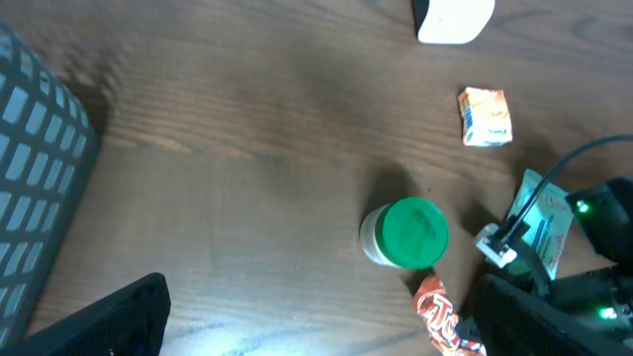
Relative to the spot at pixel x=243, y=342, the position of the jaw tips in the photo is higher.
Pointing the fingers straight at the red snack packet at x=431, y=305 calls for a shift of 12 cm right and 20 cm down.
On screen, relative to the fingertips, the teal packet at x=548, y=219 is higher.
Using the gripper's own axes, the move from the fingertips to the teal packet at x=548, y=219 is 28 cm right, 14 cm down and 25 cm forward.
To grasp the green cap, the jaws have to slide right.
